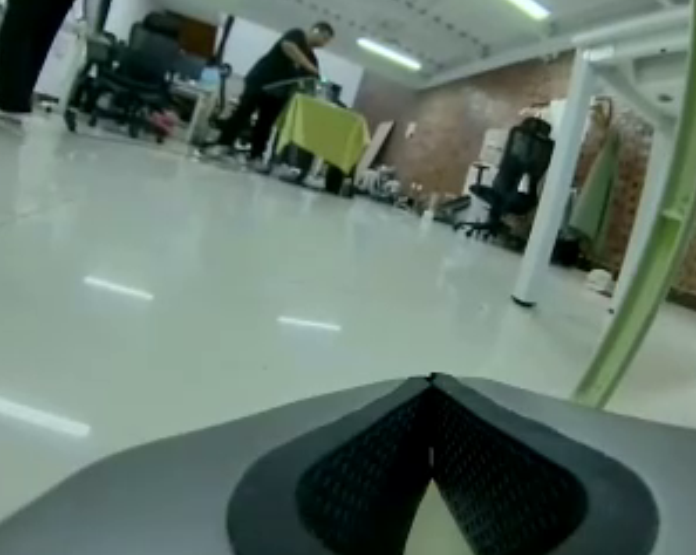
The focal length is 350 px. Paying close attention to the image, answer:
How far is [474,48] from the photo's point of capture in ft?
14.79

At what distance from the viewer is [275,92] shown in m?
2.78

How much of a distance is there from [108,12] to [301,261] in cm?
566.8

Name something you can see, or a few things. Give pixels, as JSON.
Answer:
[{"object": "handle", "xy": [692, 71]}]

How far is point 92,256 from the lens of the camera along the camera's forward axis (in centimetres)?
48.0

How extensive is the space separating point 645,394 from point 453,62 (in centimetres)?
613.4

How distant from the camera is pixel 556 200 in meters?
0.77

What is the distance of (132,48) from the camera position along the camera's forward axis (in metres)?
2.57

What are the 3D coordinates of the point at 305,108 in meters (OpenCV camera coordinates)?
(-0.369, -1.307, 2.612)

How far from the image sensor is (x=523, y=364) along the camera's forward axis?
0.52m

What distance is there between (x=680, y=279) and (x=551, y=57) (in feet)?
9.81

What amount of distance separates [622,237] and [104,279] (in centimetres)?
321.1

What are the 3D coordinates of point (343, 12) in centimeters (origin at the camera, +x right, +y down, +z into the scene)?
(-24.3, -427.2, 483.5)

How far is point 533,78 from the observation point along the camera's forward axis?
3461 millimetres

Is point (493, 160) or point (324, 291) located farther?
point (493, 160)

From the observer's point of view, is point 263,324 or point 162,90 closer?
point 263,324

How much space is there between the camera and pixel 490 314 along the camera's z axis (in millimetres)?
746

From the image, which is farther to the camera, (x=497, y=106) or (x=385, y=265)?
(x=497, y=106)
